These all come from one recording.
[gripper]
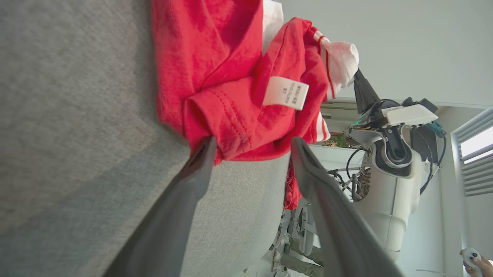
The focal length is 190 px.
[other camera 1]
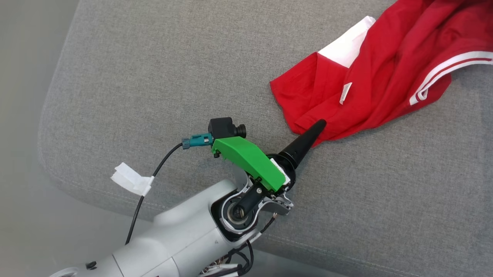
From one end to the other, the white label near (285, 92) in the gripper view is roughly twenty-seven millimetres.
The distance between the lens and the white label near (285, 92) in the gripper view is one hundred twenty-eight millimetres.
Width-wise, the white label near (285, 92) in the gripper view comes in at nineteen millimetres.
